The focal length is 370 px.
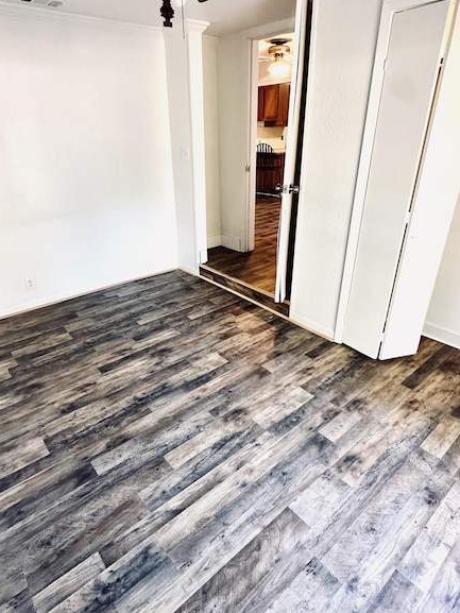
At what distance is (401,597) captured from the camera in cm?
138

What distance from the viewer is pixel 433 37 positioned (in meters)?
1.90

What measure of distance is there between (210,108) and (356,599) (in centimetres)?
444

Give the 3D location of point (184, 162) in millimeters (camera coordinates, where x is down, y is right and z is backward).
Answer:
(-1488, -476, -3773)

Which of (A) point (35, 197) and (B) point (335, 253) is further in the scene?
(A) point (35, 197)

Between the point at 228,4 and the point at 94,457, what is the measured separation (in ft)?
10.8

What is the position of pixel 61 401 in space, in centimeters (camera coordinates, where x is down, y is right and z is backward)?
(60, -108, -233)

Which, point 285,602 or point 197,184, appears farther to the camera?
point 197,184

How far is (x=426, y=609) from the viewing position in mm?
1351

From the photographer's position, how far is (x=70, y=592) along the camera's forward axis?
4.55ft

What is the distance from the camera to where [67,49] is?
10.0 ft

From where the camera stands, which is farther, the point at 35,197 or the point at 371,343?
the point at 35,197

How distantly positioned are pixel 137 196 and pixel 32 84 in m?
1.27

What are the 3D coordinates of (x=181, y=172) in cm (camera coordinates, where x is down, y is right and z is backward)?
(-142, -52, -388)

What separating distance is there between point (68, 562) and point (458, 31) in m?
3.02

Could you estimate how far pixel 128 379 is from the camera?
98.8 inches

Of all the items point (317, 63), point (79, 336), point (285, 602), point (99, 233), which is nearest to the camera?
point (285, 602)

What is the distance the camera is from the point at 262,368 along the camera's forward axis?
8.59 feet

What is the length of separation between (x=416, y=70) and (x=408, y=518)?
225cm

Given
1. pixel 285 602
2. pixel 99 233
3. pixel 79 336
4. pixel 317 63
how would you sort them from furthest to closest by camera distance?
pixel 99 233
pixel 79 336
pixel 317 63
pixel 285 602

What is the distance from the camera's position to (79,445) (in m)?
2.01

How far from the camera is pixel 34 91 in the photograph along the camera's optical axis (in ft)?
9.80

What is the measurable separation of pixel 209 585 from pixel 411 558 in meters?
0.82
